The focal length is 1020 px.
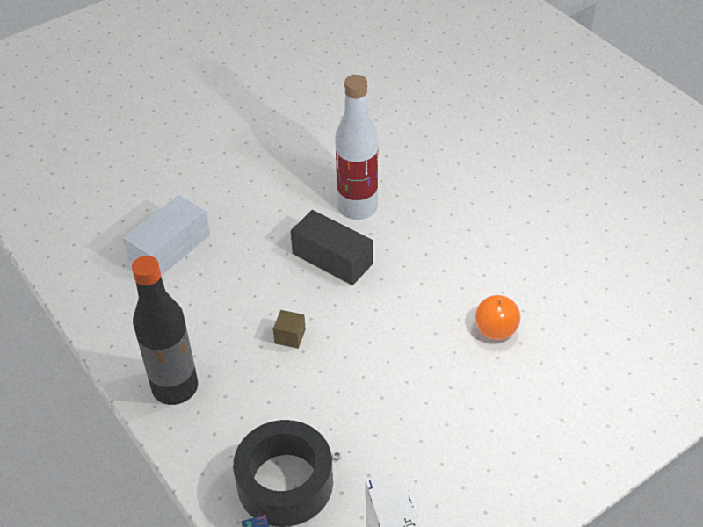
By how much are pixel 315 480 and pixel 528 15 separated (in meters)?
1.038

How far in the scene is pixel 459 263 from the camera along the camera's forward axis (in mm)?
1441

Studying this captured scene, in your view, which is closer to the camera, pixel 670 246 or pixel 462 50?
pixel 670 246

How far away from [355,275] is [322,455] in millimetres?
309

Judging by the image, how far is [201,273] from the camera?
4.709 feet

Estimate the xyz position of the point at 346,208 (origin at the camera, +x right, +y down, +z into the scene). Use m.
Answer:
(-0.007, -0.080, 1.491)

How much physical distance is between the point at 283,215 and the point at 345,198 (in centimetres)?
10.1

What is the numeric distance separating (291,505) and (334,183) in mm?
574

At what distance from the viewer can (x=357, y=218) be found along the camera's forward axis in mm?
1500

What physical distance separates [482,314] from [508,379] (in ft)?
0.297

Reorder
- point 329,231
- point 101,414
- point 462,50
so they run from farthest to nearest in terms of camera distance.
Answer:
1. point 101,414
2. point 462,50
3. point 329,231

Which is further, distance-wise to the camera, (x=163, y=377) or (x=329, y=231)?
(x=329, y=231)

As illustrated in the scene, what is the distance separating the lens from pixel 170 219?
1.439m

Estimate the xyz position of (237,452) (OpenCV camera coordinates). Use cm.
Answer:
(-13.2, 22.0, 118.4)

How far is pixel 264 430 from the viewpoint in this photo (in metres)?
1.204

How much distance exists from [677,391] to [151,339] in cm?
65.9

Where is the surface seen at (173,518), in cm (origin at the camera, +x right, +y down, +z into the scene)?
(-34.3, 49.2, 196.5)

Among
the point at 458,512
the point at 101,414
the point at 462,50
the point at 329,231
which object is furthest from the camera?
the point at 101,414

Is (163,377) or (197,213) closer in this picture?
(163,377)

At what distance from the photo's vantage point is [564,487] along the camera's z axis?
1.202m

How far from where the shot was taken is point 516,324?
132.1 cm

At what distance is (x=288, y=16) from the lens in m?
1.850

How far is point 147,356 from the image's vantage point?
121.9 centimetres
